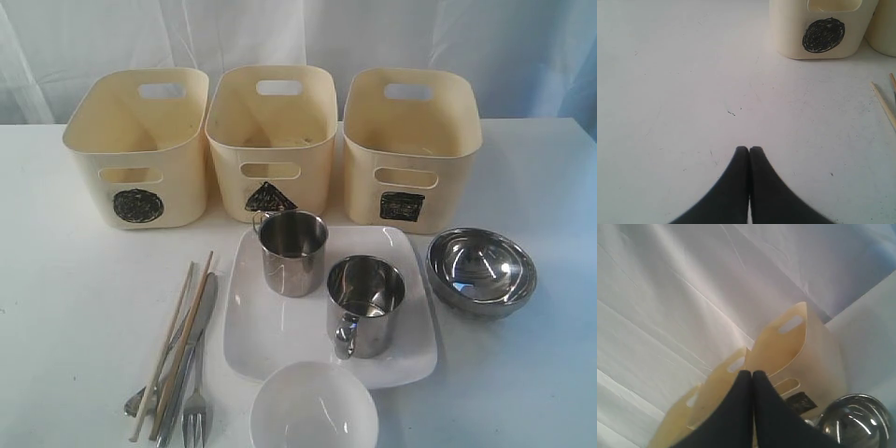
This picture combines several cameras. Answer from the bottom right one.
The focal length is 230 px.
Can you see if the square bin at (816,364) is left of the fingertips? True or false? false
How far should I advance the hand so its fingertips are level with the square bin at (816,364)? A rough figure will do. 24cm
